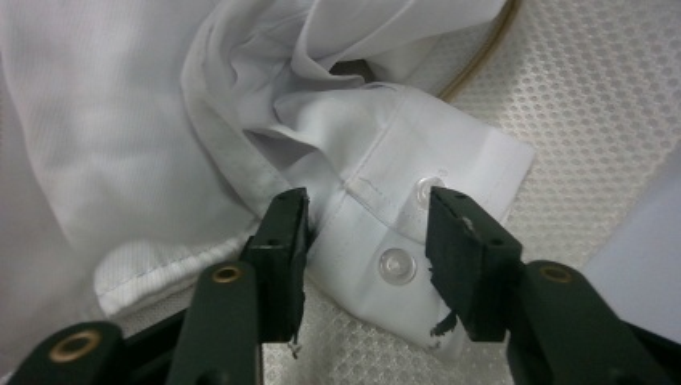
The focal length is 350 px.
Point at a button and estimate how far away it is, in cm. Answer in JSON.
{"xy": [395, 262], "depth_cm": 10.0}
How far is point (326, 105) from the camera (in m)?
0.113
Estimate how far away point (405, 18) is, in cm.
11.6
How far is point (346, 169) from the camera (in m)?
0.110
